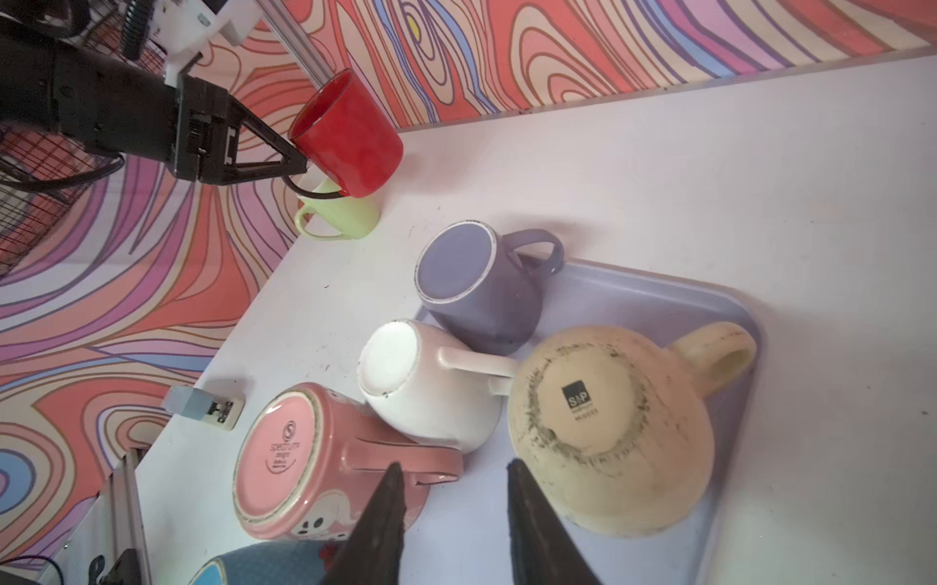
To centre the tray at column 659, row 299 in the next shot, should the wrist yaw left or right?
right
Poking the tray at column 659, row 299 so it moves away from the image's vertical centre line: left or right side?
left
